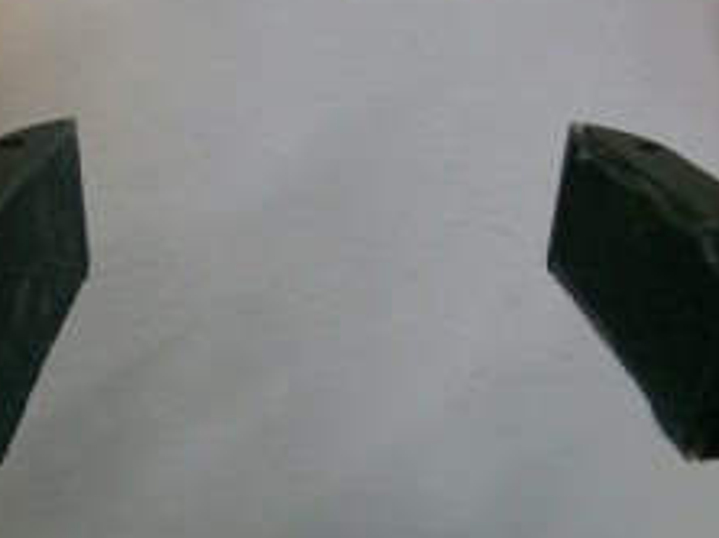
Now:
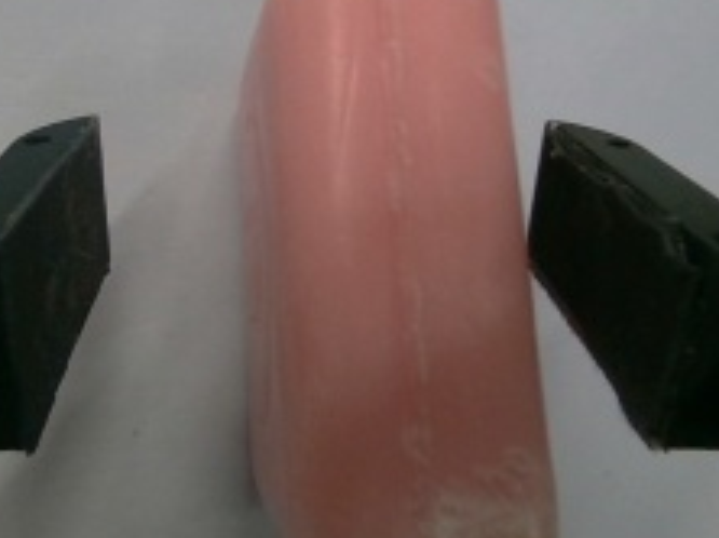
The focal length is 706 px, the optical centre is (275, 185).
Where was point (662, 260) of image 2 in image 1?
on the gripper
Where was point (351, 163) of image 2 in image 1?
out of view
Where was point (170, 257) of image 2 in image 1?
[711, 17]
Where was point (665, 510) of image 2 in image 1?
out of view
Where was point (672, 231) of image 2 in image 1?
on the gripper
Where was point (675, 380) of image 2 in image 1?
on the gripper
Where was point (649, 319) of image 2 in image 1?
on the gripper
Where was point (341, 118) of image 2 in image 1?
out of view
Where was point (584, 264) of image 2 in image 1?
on the gripper
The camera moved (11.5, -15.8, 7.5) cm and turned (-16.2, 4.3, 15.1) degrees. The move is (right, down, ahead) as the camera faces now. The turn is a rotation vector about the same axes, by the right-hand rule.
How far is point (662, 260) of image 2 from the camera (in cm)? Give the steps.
In image 1: it moves with the camera, so can't triangulate
Depth ≈ 7.3 cm
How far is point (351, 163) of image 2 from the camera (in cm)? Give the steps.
In image 1: out of view, so can't triangulate
Depth ≈ 8.2 cm
